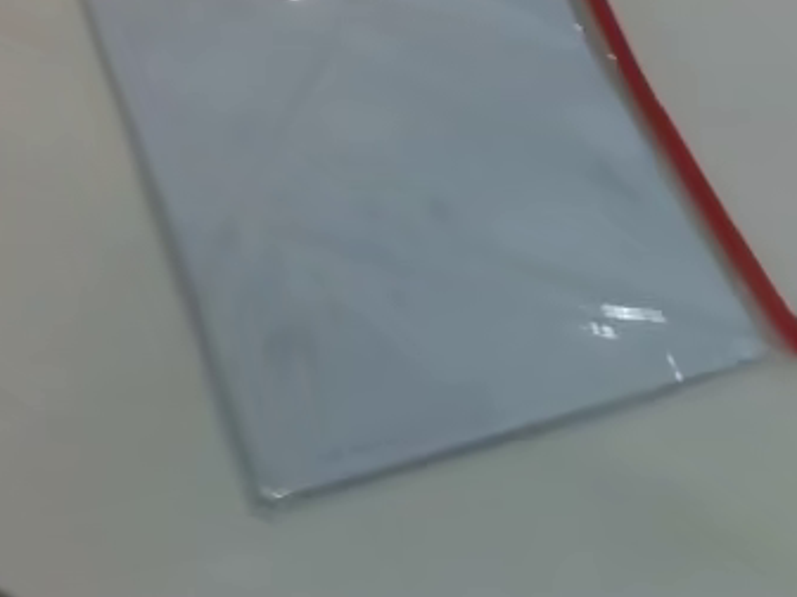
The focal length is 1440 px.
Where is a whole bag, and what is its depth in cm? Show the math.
Location: (413, 197)
Edges: (172, 256), (652, 98)
Size in the image = √((652 - 172)² + (256 - 98)²) = 505 px
True size ≈ 23.1 cm
Distance = focal length × true size / size in the image = 1440 × 23.1 / 505 = 65.9 cm
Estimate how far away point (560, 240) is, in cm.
62.0
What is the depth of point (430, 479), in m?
0.551
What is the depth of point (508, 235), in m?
0.619
